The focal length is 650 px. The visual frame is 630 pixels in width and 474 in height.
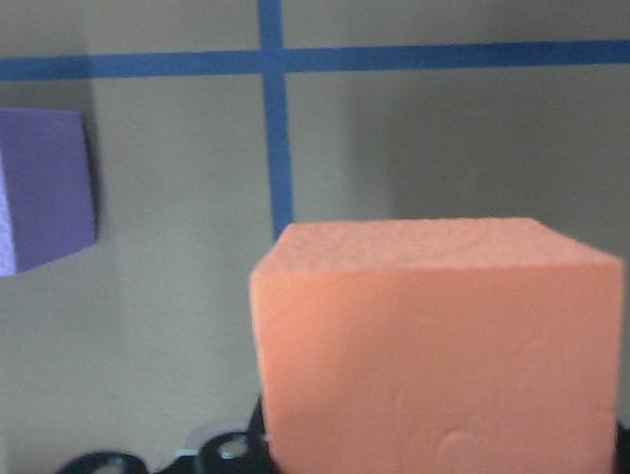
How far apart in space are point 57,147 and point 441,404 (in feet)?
0.695

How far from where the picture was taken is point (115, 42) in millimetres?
282

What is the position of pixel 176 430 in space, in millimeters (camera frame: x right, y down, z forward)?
(-64, 90, 311)

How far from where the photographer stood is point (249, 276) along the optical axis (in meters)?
0.293

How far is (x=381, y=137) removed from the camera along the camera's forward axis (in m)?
0.275

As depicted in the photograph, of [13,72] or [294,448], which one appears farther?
[13,72]

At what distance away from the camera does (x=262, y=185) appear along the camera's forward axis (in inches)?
11.23

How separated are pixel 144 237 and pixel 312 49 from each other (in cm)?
11.1

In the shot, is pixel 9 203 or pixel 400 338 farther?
pixel 9 203

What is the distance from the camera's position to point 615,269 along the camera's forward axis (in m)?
0.097

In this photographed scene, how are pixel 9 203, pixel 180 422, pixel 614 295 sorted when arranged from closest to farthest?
1. pixel 614 295
2. pixel 9 203
3. pixel 180 422

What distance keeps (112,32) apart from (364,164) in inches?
4.73

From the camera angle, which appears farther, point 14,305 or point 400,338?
point 14,305

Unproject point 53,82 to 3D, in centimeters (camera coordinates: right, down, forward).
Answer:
(-11.2, -6.7, 28.9)

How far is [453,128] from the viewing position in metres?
0.270

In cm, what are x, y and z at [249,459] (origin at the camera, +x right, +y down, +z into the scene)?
(-1.1, 3.6, 10.8)

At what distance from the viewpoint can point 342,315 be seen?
10.1cm

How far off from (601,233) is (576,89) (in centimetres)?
6.3

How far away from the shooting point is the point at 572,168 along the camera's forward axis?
0.266 m

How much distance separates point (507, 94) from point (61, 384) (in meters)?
0.240

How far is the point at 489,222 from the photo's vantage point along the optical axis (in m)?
0.147

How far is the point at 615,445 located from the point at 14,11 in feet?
0.935

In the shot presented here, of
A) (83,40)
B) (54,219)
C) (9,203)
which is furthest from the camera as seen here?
(83,40)
